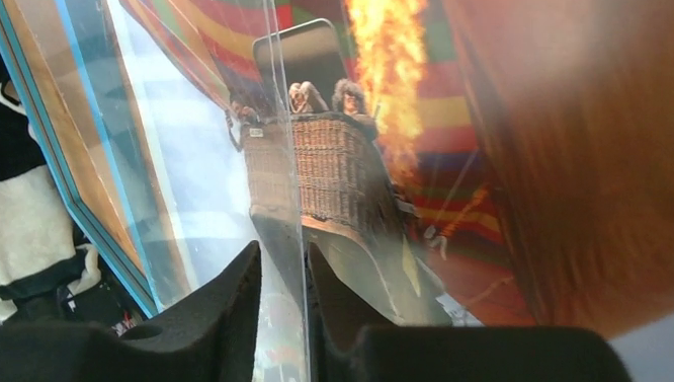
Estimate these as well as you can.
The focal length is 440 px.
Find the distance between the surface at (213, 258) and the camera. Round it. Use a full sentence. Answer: The range from the camera to the surface at (213, 258) is 26 centimeters.
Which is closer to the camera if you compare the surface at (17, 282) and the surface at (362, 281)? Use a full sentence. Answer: Between the surface at (17, 282) and the surface at (362, 281), the one closer to the camera is the surface at (362, 281).
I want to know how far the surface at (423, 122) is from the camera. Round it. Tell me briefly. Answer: The camera depth at the surface at (423, 122) is 11 centimeters.
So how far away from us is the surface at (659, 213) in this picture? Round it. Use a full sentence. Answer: The surface at (659, 213) has a depth from the camera of 8 centimeters.
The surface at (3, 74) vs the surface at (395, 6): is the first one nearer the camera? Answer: no
